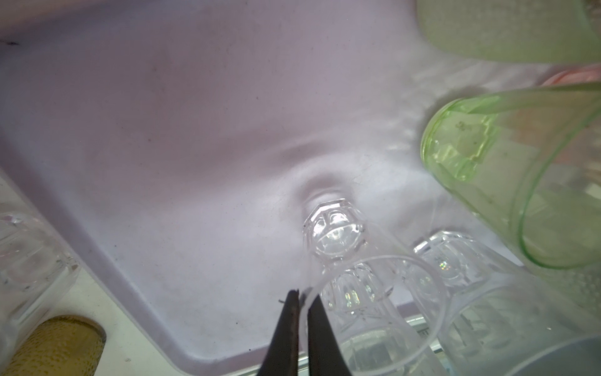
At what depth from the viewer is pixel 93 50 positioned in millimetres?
107

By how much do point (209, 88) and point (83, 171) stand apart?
92mm

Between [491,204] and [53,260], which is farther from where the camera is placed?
[53,260]

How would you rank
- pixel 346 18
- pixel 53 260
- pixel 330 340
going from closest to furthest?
pixel 330 340
pixel 346 18
pixel 53 260

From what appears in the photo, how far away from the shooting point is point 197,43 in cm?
11.0

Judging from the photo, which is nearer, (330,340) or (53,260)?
(330,340)

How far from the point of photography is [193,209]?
14.6 cm

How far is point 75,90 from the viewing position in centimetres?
11.2

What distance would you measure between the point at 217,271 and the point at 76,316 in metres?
0.12

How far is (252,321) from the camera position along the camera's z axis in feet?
0.64

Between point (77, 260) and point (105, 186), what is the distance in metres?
0.05

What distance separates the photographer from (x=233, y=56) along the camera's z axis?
114 mm

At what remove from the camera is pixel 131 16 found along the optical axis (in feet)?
0.34

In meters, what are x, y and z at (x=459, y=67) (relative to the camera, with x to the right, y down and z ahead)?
(0.096, -0.067, 0.129)

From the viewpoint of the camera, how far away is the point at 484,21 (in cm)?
7.6

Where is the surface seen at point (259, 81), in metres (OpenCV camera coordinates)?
(-0.024, -0.055, 0.120)

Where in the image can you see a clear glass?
[335,234]

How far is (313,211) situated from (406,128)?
8.3 cm
